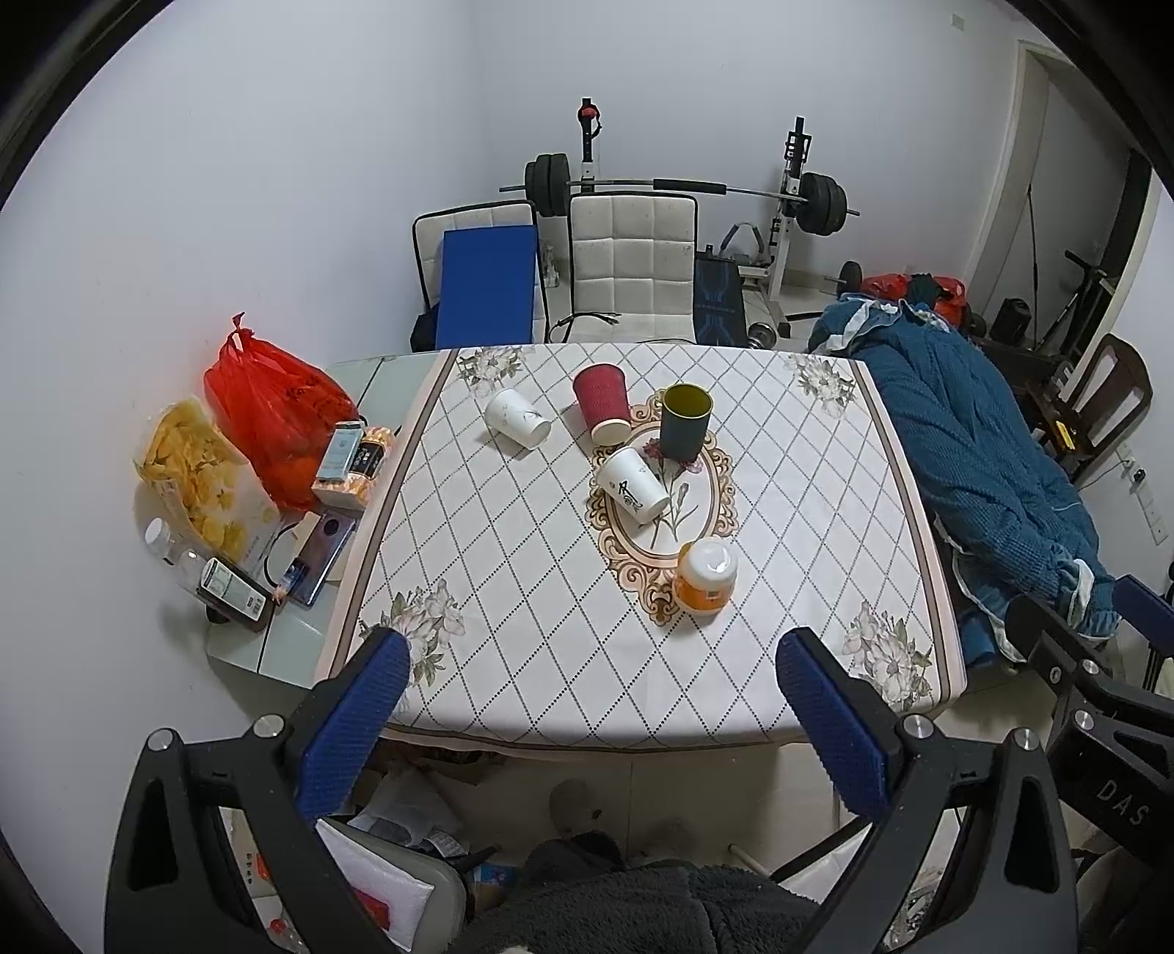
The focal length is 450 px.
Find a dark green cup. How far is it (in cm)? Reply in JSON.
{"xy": [686, 422], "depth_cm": 60.6}
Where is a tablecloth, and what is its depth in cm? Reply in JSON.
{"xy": [771, 514], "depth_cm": 62.7}
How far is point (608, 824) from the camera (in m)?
0.936
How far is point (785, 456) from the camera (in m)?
0.686
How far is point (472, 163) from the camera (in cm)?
151.9
